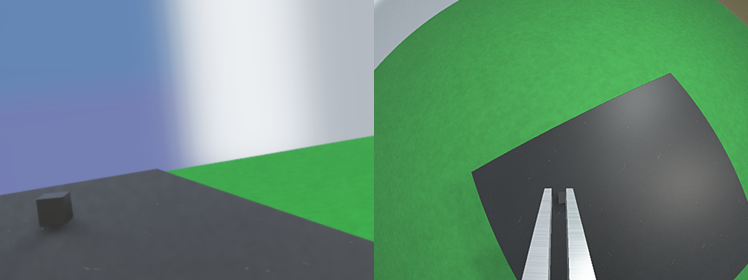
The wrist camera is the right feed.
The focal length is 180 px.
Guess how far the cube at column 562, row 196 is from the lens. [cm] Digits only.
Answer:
40.2
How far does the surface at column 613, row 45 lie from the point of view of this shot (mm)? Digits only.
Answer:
1557
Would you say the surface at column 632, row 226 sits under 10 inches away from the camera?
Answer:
No.
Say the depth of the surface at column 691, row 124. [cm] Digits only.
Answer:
44.9
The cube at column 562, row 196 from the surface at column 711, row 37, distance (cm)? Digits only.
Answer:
277.1
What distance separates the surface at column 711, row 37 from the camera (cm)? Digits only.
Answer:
154.5
